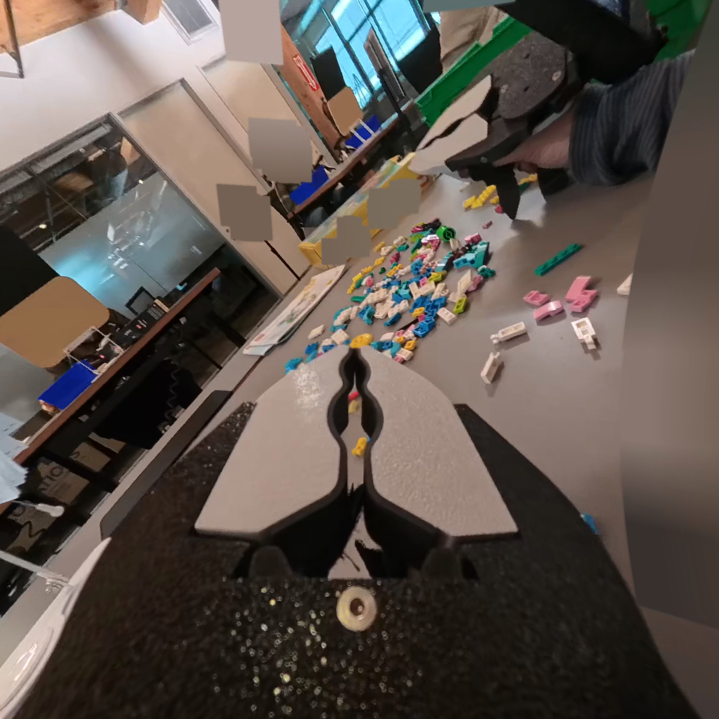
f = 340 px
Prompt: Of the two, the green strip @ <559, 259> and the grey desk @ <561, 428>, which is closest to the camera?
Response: The grey desk, it seems.

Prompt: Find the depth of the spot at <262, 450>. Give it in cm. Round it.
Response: About 8 centimeters.

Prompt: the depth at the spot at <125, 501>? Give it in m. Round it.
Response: 0.49 meters.

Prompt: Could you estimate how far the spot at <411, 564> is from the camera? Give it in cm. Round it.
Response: Close to 7 centimeters.

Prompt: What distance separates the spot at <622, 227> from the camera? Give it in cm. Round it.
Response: Approximately 24 centimeters.

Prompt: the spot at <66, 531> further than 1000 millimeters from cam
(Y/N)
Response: Y

